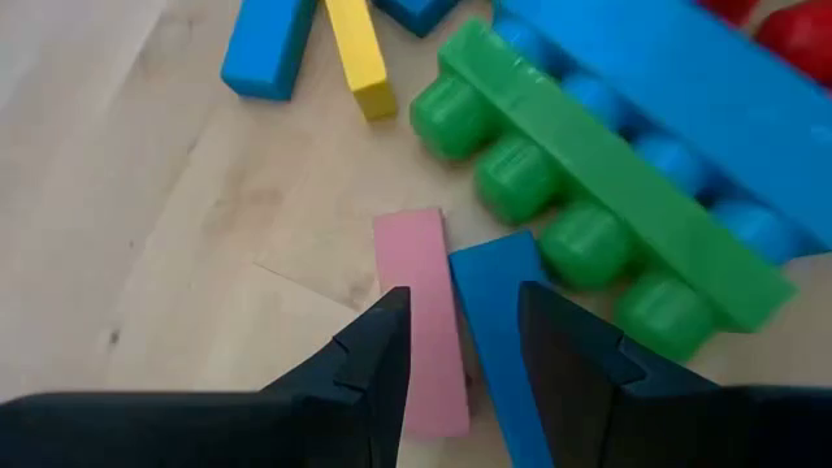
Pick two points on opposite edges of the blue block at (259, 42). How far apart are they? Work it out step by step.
Real span ~ 2.7 cm
Endpoints: (233, 35), (301, 54)
Span in pixels = sqrt((301 - 233)**2 + (54 - 35)**2) = 71 px
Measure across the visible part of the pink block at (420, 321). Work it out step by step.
Real span ~ 7.3 cm
Endpoints: (405, 212), (437, 436)
Span in pixels = sqrt((437 - 405)**2 + (436 - 212)**2) = 226 px
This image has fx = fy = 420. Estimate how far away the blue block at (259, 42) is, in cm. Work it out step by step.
Distance from the camera = focal length * real span / span in pixels = 420 * 2.7 / 71 = 16.0 cm
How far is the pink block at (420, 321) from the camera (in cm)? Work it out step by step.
Distance from the camera = focal length * real span / span in pixels = 420 * 7.3 / 226 = 13.6 cm
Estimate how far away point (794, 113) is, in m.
0.123
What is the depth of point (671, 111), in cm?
12.6
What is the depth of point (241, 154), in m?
0.172
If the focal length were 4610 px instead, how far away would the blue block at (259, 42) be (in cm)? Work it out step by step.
Distance from the camera = focal length * real span / span in pixels = 4610 * 2.7 / 71 = 175.3 cm
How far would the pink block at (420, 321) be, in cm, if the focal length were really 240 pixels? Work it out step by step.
Distance from the camera = focal length * real span / span in pixels = 240 * 7.3 / 226 = 7.8 cm
